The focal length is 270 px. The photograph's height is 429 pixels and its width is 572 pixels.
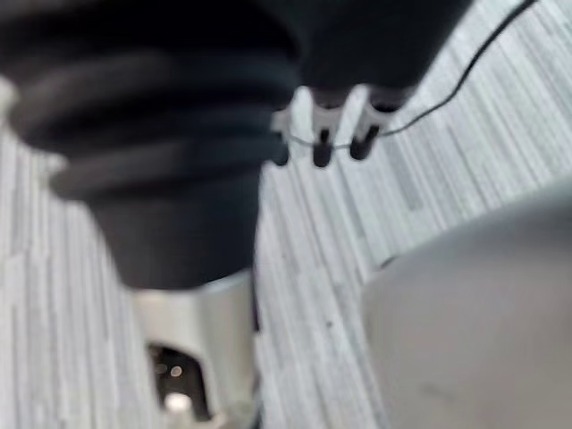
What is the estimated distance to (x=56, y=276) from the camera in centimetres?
92.9

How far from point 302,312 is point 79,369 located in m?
0.717

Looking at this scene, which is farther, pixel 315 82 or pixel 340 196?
pixel 340 196

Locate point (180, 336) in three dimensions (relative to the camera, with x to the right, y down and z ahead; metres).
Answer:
(-0.019, 0.022, 0.053)

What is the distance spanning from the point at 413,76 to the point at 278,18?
4.8 centimetres

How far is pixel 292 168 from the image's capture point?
712 millimetres

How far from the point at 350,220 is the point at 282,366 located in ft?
1.199

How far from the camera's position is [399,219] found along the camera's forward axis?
1.948 feet

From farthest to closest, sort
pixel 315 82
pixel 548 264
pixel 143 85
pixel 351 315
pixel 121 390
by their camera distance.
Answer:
pixel 121 390 > pixel 351 315 > pixel 548 264 > pixel 315 82 > pixel 143 85

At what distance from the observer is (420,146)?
2.024 feet

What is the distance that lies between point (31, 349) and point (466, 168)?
4.548 ft

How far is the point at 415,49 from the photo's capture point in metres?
0.064

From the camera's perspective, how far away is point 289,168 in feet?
2.345

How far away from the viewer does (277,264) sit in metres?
0.663

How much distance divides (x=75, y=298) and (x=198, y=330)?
3.484 ft

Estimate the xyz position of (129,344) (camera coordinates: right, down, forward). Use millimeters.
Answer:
(-418, 335, 756)

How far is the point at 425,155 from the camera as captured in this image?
60.8 centimetres

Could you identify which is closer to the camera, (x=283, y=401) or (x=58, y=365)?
(x=283, y=401)

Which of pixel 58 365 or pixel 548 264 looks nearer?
pixel 548 264

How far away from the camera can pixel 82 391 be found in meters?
0.781

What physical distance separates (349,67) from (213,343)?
0.071m

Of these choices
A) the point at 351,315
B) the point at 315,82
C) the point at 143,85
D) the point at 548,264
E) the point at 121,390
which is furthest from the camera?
the point at 121,390

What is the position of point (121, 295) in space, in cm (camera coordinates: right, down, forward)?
(-46.9, 21.0, 80.6)
